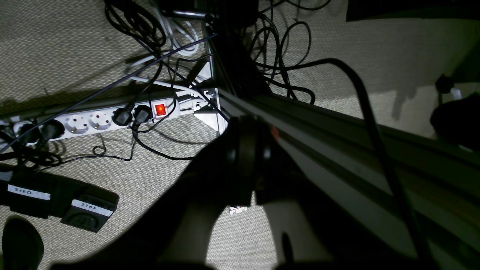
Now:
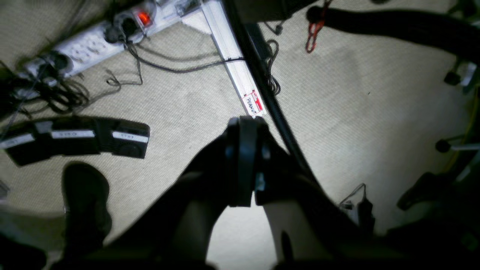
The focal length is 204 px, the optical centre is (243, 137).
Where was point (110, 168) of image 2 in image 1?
[52, 234]
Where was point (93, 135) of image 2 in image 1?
[48, 198]
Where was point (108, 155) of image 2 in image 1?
[56, 220]
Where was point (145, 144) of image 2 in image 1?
[106, 217]
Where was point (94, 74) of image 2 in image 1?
[83, 135]
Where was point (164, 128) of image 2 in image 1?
[134, 201]
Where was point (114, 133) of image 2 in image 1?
[74, 201]
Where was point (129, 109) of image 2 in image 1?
[103, 175]
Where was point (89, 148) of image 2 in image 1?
[37, 210]
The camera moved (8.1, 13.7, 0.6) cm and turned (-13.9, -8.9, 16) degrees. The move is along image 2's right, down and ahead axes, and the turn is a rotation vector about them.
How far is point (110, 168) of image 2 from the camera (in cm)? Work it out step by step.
Match in image 1: (52, 234)
Lens distortion: too large to triangulate
Estimated depth: about 68.3 cm
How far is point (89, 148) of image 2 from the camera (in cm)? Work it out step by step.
Match in image 1: (37, 210)
Lens distortion: too large to triangulate
Estimated depth: about 59.2 cm
